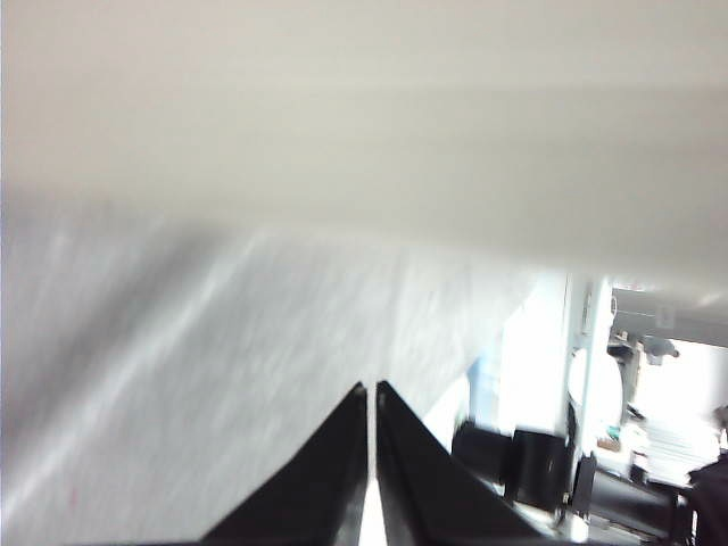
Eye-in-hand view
Relative to the camera, the surface at [330, 473] sits at a depth of 8.1 centimeters.
Relative to the camera, the surface at [245, 462] sits at a depth of 29.4 centimeters.
Relative to the camera, the surface at [52, 49] sits at a depth of 17.2 centimeters.
Relative to the camera, the surface at [346, 362] sits at a depth of 37.7 centimeters.
Relative to the camera, the surface at [71, 243] sits at a depth of 18.9 centimeters.
Relative to the camera, the surface at [125, 325] sits at a depth of 21.3 centimeters.
